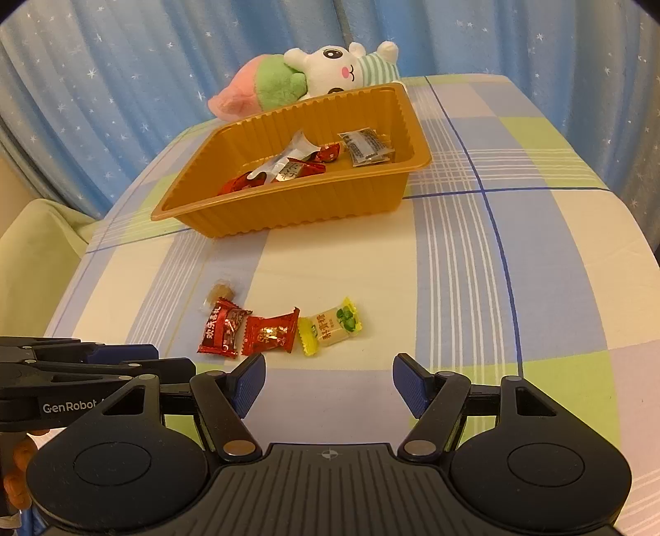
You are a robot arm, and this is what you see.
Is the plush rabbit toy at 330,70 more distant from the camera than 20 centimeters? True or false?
true
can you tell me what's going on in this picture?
a black robot gripper is in front of a table with a checked cloth, where some wrapped candies, a basket and a couple of plush toys are sitting.
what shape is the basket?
rectangular with slanted sides
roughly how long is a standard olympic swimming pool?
it's 50 meters long.
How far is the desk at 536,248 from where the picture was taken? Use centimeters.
21.6 centimeters
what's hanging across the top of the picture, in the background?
it's a light blue curtain with little stars on it.
